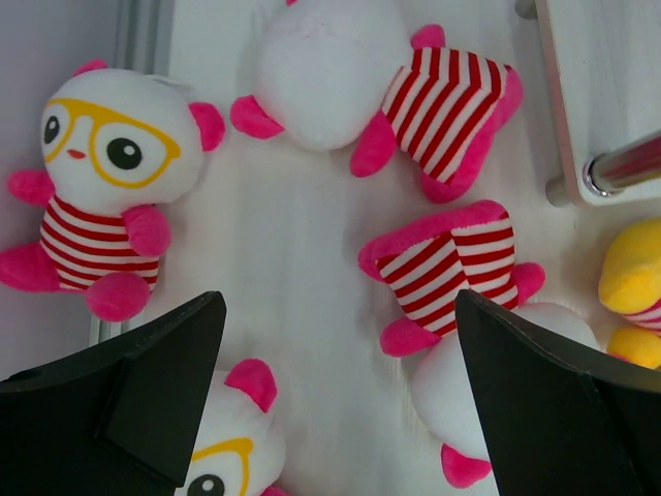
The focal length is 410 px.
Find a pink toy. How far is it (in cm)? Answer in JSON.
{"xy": [125, 144], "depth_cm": 26.7}
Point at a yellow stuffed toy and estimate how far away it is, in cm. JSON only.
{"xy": [630, 284], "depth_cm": 25.5}
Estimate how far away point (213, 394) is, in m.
0.267
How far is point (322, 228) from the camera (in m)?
0.336
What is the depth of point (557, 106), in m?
0.273
